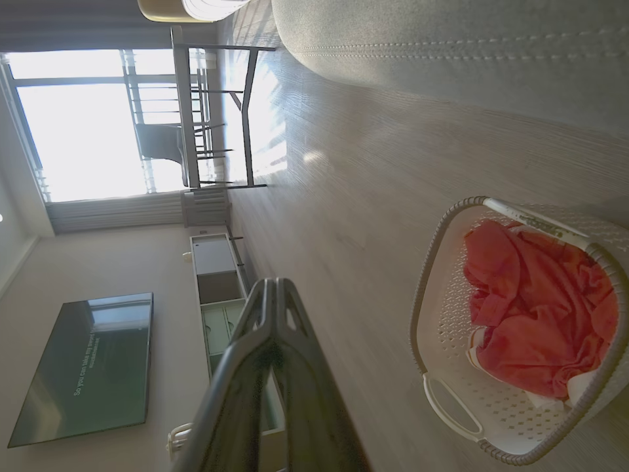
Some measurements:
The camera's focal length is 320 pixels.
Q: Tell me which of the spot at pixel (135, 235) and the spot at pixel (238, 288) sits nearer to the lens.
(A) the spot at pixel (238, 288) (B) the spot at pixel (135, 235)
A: A
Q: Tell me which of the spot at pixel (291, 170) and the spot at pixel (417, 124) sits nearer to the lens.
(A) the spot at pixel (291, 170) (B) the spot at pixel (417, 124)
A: B
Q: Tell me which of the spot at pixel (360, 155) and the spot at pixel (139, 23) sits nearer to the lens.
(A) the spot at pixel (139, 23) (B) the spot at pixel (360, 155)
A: B
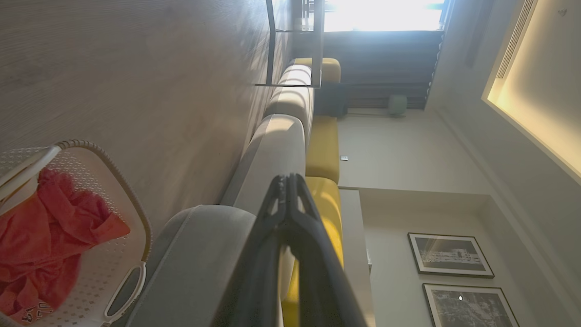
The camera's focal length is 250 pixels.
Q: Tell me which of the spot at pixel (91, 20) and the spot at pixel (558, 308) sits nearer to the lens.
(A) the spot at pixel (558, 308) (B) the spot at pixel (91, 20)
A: B
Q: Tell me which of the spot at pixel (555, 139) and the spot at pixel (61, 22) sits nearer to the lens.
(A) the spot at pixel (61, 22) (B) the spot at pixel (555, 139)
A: A
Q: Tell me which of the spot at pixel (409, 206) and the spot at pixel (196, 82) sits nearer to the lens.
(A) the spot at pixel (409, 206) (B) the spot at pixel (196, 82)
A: B
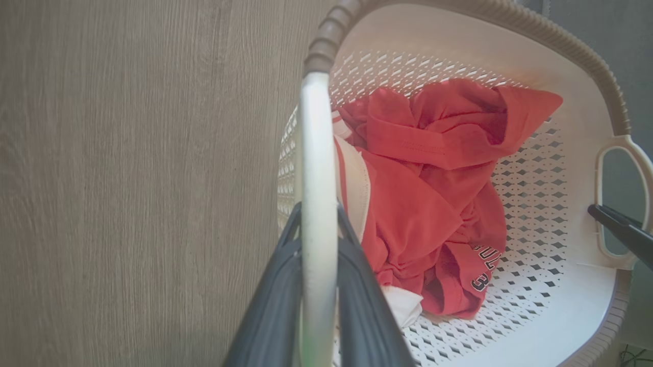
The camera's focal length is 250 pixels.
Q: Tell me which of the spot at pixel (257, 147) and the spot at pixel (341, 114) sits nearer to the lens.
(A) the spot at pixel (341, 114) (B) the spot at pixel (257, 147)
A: A
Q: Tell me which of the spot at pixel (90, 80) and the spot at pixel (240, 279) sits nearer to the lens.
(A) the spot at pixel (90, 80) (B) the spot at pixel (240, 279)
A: A
